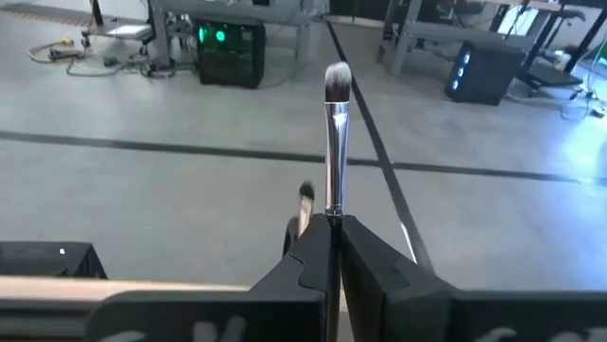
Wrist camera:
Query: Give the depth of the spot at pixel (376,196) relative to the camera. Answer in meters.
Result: around 1.632 meters
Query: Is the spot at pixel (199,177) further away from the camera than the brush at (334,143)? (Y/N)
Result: Y
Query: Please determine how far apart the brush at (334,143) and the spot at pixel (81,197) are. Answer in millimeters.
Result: around 1638 millimeters
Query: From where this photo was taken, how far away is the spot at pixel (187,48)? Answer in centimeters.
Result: around 281.2 centimeters
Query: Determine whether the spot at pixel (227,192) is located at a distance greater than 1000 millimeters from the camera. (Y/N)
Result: Y
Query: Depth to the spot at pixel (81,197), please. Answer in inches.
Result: around 54.4 inches
